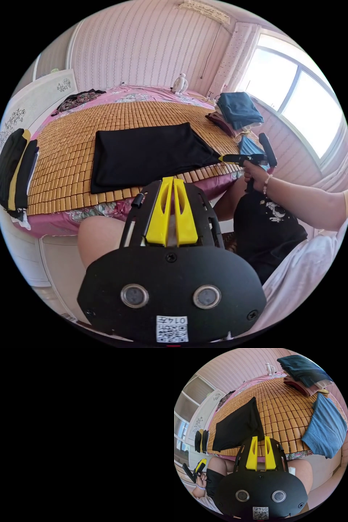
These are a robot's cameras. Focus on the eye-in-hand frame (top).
Prompt: Which lies at the greater depth: the point at (209, 179) or the point at (207, 110)?
Response: The more distant is the point at (207, 110).

Prompt: Can you tell me which is farther away, the point at (124, 136) or the point at (253, 106)?
Response: It would be the point at (253, 106).

Prompt: distance from camera to the point at (125, 104)?
Response: Estimated at 629 mm.

